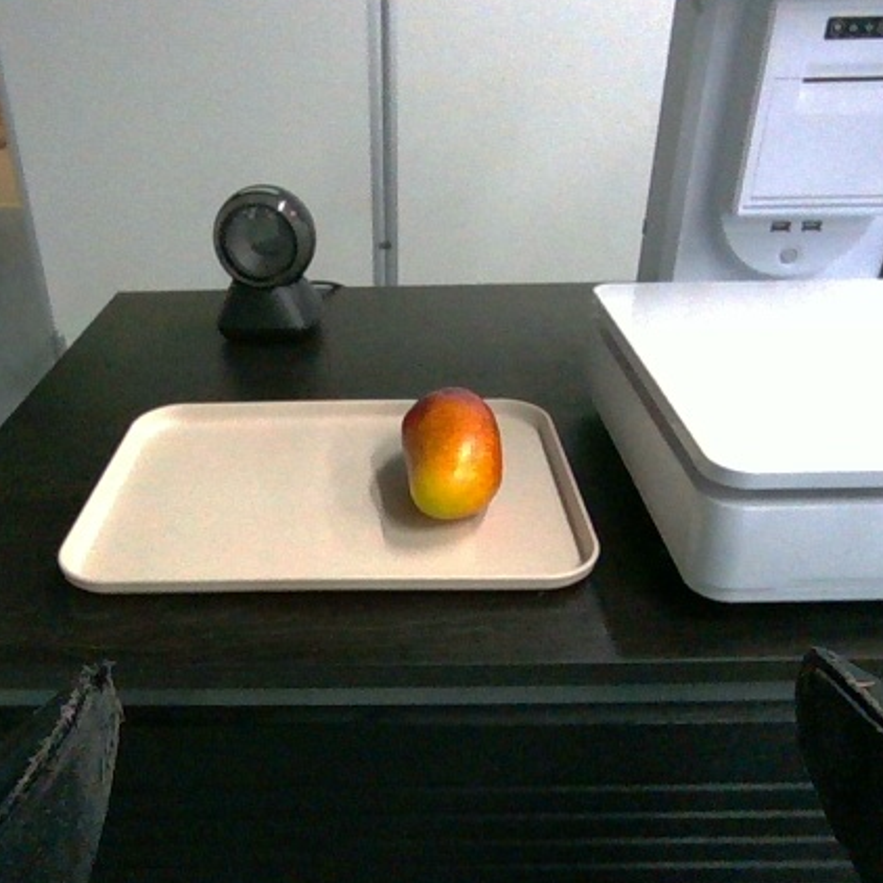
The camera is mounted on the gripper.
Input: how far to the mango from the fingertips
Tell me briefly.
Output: It's 38.6 cm.
